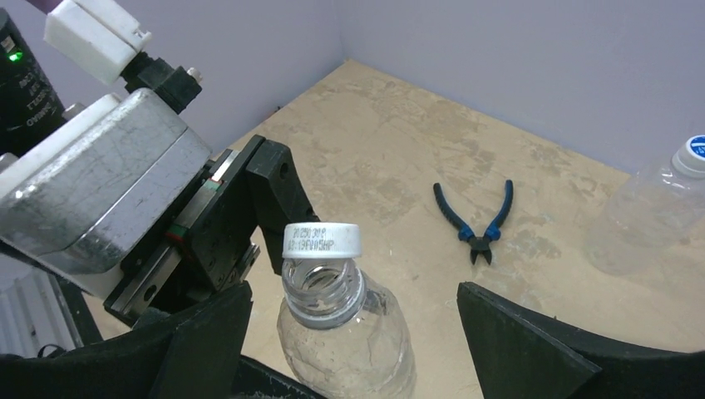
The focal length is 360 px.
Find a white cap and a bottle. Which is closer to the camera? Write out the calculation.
White cap: pixel (314, 240), depth ≈ 12.8 cm
Bottle: pixel (654, 207), depth ≈ 34.4 cm
Comparison: 12.8 < 34.4
Closer to the camera: white cap
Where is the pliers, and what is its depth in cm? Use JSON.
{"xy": [465, 236], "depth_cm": 50.1}
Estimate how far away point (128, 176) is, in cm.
8.4
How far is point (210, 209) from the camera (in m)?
0.14
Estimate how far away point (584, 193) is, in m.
0.53
